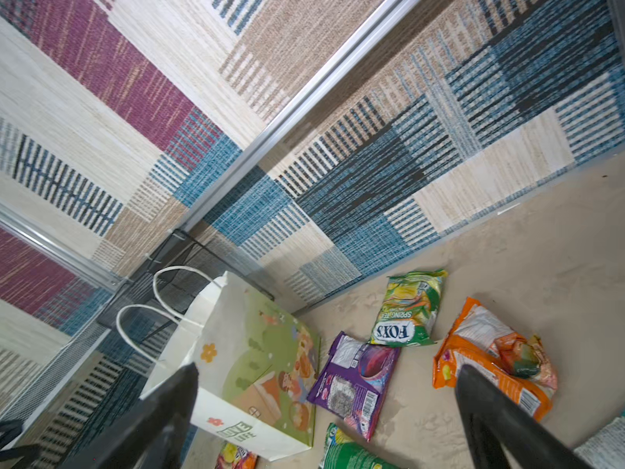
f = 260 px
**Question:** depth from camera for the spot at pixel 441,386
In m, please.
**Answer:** 0.349 m.

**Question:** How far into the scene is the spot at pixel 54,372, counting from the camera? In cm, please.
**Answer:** 66.1 cm.

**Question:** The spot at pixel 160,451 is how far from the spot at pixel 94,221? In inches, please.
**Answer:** 32.4 in.

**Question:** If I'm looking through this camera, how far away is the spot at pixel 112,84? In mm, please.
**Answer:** 494 mm.

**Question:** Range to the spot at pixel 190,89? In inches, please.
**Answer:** 19.0 in.

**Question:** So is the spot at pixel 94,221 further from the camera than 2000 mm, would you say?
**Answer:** No.

